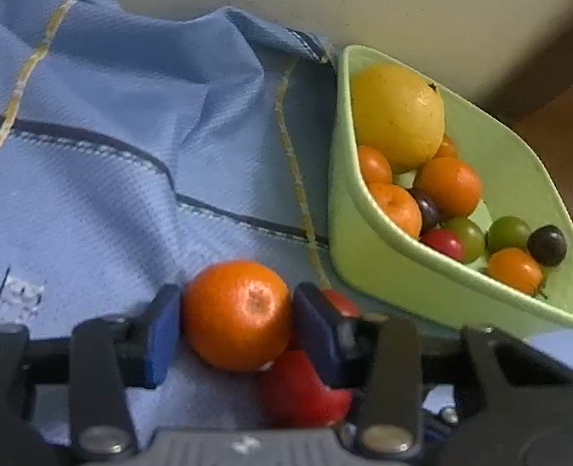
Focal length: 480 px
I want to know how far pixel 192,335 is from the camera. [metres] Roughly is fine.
approx. 0.15 metres
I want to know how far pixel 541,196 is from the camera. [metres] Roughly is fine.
approx. 0.30 metres
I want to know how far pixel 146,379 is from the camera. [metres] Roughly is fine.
approx. 0.10 metres
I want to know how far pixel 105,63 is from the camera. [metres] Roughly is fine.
approx. 0.21 metres
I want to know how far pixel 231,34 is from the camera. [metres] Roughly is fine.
approx. 0.23 metres
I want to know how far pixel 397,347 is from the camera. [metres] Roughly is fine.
approx. 0.09 metres
